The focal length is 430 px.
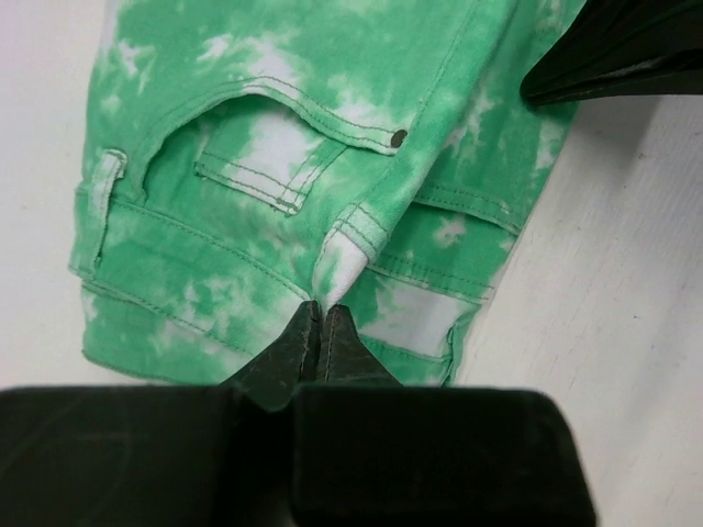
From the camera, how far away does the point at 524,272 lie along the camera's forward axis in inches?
9.04

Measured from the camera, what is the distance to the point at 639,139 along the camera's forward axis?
218 millimetres

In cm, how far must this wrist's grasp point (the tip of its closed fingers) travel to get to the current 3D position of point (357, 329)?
8.0

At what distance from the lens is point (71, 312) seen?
25.1 centimetres

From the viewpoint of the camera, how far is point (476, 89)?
20.3 centimetres

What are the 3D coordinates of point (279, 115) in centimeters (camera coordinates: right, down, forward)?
(-2.9, -7.0, 19.7)

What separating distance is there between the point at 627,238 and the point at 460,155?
101 mm

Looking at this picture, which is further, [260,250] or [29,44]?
[29,44]

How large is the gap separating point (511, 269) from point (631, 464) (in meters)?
0.131

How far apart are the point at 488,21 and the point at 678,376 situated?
0.684 feet

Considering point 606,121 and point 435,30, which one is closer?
point 435,30

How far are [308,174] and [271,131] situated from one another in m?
0.031

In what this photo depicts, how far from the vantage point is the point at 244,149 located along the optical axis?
200mm

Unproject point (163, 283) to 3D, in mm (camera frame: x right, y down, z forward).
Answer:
(-90, 8, 216)

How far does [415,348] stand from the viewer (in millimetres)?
224

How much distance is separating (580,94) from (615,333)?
0.416 feet

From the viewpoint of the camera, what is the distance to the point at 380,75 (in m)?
0.184

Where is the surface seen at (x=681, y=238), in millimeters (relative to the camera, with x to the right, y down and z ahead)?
(177, -15, 222)

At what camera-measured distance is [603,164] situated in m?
0.221

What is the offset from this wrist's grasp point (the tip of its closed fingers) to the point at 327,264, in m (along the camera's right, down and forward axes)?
(0.000, -0.018, 0.003)

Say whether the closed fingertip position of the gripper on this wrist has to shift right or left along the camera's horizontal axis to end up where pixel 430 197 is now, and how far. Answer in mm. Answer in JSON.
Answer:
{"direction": "right", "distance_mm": 48}

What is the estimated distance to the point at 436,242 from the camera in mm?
218

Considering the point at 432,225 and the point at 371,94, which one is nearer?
the point at 371,94

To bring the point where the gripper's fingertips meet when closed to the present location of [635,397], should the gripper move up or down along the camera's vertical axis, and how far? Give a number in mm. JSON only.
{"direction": "down", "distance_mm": 55}

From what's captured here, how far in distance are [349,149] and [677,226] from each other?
17.8cm
